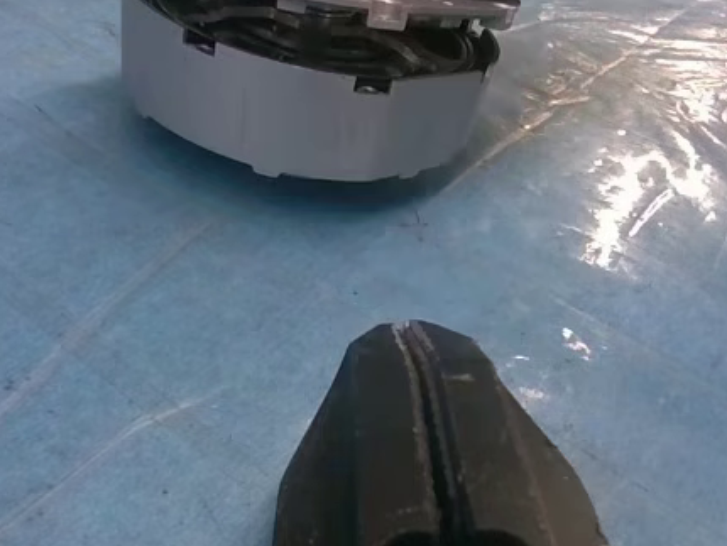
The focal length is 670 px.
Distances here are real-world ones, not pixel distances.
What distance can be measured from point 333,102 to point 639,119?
15.5 centimetres

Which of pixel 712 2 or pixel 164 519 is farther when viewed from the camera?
pixel 712 2

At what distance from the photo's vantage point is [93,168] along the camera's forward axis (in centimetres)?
15.0

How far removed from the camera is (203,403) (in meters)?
0.106

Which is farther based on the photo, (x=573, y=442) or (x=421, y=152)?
(x=421, y=152)

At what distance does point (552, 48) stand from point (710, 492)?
22.4 centimetres

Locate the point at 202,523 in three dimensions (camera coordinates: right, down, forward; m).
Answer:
(-0.022, 0.035, 0.090)

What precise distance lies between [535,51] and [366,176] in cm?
16.4

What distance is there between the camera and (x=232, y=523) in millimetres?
91

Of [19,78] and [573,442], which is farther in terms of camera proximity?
[19,78]

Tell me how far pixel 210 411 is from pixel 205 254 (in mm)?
40

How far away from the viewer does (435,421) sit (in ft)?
0.233

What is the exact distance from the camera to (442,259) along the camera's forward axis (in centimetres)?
15.1

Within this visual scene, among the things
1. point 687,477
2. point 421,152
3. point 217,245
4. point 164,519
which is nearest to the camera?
point 164,519

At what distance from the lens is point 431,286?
0.143 meters

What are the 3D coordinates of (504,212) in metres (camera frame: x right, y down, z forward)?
(0.036, -0.015, 0.174)

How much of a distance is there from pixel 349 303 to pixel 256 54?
5.3 cm

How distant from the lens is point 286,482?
0.249 feet

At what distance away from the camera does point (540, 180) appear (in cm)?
19.3

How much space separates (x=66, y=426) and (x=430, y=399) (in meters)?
0.057

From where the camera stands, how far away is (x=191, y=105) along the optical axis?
0.472 ft

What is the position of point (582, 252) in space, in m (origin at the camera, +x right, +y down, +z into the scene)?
(0.054, -0.005, 0.166)

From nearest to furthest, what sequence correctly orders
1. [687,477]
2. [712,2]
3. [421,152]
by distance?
[687,477]
[421,152]
[712,2]
